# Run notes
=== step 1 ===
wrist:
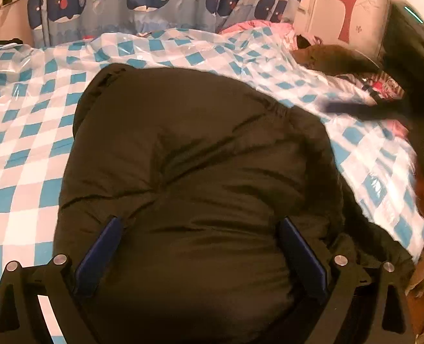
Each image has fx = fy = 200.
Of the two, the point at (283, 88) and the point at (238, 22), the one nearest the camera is the point at (283, 88).
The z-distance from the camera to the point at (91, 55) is 52 centimetres.
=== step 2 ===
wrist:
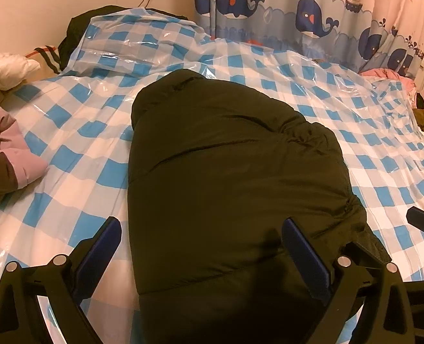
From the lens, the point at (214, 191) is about 15 centimetres away.
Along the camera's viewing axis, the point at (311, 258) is 8 centimetres out.
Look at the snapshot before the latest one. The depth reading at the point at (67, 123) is 35 centimetres.
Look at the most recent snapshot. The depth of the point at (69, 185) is 26 centimetres.
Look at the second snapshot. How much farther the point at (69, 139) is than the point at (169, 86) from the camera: 6 centimetres.
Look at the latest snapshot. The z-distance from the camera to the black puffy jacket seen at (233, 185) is 15 centimetres.
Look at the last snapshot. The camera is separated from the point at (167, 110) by 24 centimetres.
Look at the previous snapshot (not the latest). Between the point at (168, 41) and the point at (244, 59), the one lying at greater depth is the point at (244, 59).
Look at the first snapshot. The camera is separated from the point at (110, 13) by 65 centimetres.
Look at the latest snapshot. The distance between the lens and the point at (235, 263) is 12 centimetres.
